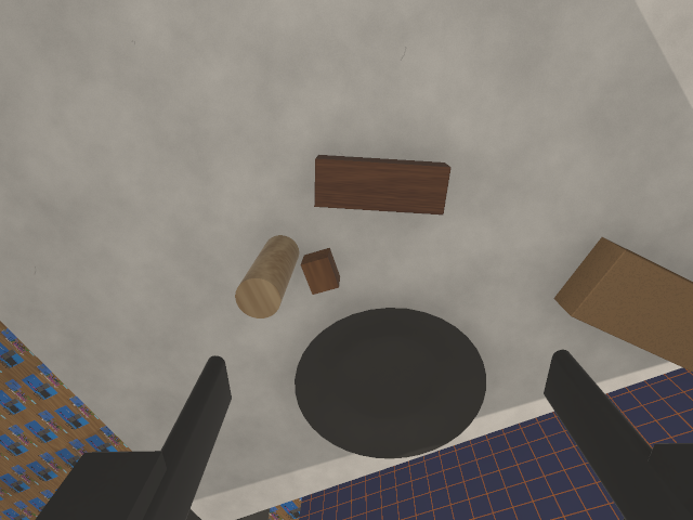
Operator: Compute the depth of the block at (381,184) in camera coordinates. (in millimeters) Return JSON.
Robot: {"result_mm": 291}
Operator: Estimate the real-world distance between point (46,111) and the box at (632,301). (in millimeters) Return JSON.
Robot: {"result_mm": 496}
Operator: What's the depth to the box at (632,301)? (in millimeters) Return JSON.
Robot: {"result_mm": 313}
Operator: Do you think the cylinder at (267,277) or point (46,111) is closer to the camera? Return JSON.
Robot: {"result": "cylinder at (267,277)"}
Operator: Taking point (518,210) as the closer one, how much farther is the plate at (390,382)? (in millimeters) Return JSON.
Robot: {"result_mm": 70}
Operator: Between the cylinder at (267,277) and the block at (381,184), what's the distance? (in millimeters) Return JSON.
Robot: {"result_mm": 110}
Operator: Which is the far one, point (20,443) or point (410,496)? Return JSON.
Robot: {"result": "point (20,443)"}
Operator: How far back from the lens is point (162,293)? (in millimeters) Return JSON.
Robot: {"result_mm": 362}
